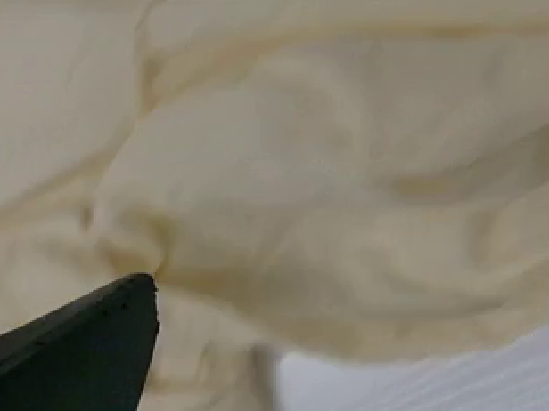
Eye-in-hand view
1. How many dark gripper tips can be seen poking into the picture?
one
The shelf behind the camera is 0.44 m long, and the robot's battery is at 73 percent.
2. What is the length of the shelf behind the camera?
0.44 m
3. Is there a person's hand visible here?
no
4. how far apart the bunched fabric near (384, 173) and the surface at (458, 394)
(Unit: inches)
4 in
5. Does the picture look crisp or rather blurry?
rather blurry
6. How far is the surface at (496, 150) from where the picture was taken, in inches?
12 in
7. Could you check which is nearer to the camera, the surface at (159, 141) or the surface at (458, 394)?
The surface at (458, 394)
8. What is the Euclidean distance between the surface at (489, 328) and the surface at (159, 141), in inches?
8 in
